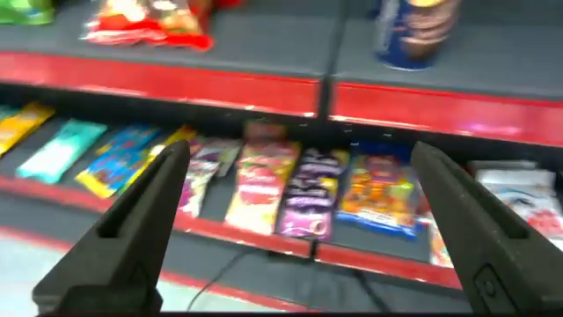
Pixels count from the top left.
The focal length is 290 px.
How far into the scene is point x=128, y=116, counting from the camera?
0.931 m

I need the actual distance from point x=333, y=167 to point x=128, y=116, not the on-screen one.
0.683 m

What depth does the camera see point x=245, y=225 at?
0.648 m

